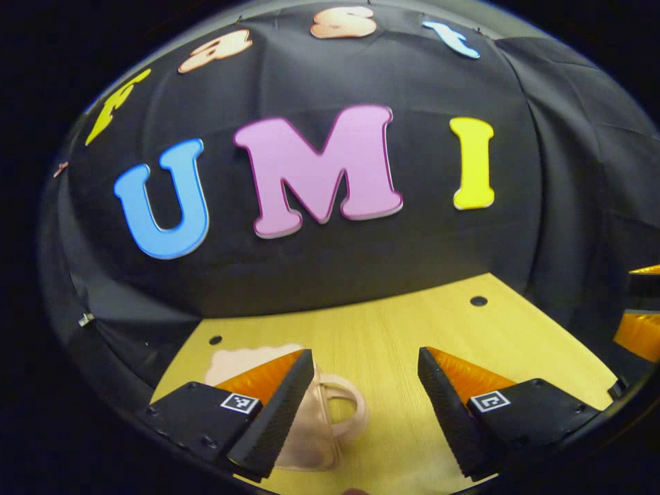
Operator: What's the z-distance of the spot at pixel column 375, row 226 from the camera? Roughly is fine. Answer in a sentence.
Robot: The distance between the lens and the spot at pixel column 375, row 226 is 20 inches.
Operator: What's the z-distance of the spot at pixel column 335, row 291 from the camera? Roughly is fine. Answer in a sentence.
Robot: The distance between the lens and the spot at pixel column 335, row 291 is 24 inches.
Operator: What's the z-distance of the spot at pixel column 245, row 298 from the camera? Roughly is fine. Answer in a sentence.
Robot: The distance between the lens and the spot at pixel column 245, row 298 is 24 inches.
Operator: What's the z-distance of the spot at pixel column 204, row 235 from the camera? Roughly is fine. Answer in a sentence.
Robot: The distance between the lens and the spot at pixel column 204, row 235 is 20 inches.
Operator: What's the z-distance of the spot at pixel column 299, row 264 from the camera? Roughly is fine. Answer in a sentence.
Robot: The distance between the lens and the spot at pixel column 299, row 264 is 22 inches.
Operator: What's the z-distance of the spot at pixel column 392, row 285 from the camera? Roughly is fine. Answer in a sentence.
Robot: The distance between the lens and the spot at pixel column 392, row 285 is 23 inches.
